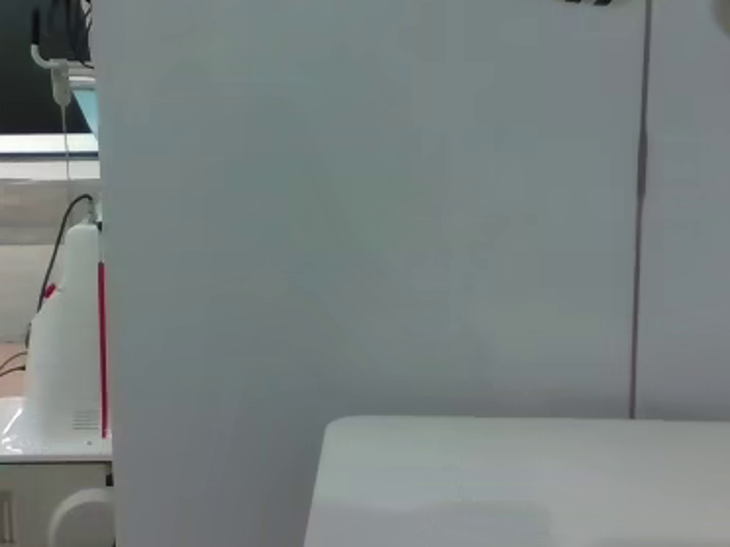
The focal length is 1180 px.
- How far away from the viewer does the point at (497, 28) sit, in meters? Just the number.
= 0.822
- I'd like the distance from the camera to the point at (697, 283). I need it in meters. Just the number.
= 0.862
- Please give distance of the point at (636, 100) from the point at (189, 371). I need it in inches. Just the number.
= 15.0
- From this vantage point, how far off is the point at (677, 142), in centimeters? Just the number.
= 83.7
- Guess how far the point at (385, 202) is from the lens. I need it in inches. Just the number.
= 33.8
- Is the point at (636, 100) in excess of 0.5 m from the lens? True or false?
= True.
